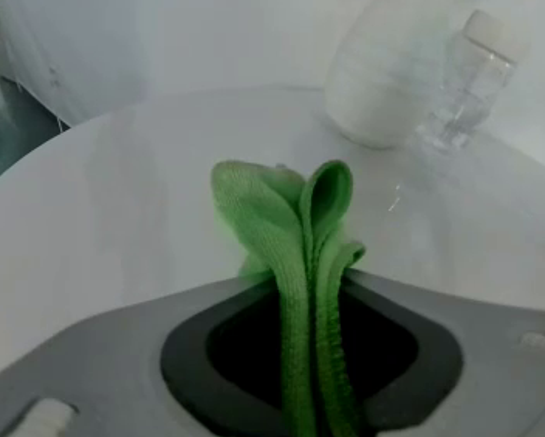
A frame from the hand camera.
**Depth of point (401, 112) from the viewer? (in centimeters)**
Its depth is about 16.1 centimeters.

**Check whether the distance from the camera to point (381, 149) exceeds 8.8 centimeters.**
Yep.

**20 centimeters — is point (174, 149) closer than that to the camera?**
Yep.

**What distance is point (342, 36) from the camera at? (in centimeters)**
Somewhere near 24.9 centimeters.

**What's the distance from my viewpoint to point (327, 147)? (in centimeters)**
Looks like 19.0 centimeters.

